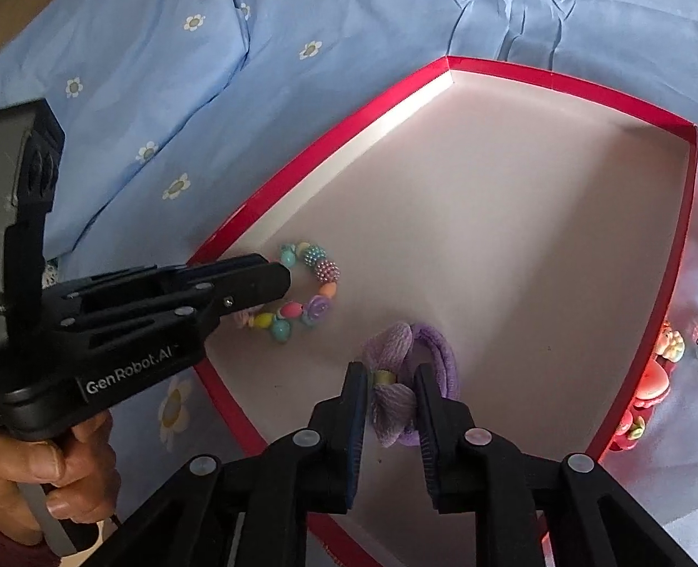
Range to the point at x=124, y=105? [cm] It's roughly 49.9cm from the lens.
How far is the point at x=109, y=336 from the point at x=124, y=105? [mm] Best guess: 662mm.
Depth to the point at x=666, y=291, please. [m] Maybe 0.085m.
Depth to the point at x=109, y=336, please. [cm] The point at x=109, y=336 sits about 9.1cm away.
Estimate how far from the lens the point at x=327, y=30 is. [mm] It's about 454mm away.
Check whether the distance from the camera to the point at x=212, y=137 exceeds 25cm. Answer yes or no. yes
